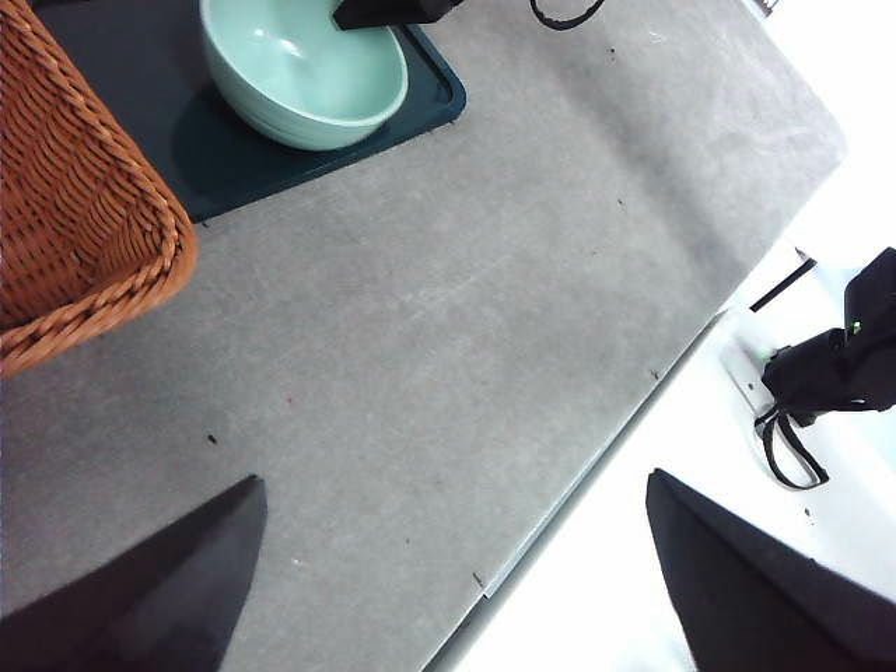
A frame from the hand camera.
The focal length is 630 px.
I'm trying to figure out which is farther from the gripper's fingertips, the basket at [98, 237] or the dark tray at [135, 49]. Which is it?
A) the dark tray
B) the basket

A

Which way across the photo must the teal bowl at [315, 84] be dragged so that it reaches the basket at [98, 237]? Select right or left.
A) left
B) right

A

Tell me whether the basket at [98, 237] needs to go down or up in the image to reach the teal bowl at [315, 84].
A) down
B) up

B

